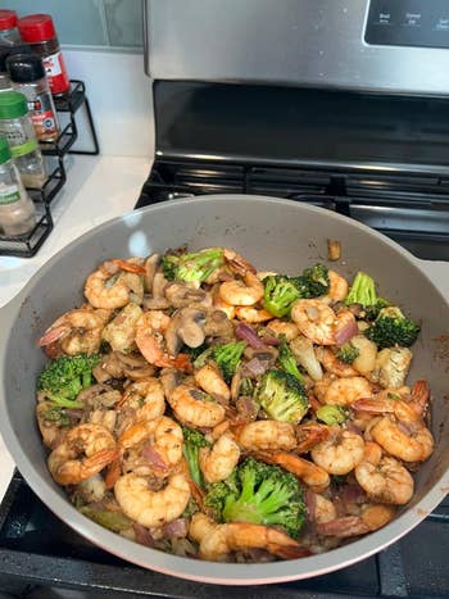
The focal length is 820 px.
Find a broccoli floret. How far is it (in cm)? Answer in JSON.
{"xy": [259, 497], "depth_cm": 53.9}
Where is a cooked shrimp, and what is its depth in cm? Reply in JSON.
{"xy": [240, 539], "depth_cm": 51.1}
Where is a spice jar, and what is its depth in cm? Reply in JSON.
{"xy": [35, 92], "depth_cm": 73.6}
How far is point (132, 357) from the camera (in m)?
0.637
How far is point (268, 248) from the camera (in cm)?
72.2
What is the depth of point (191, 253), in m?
0.717
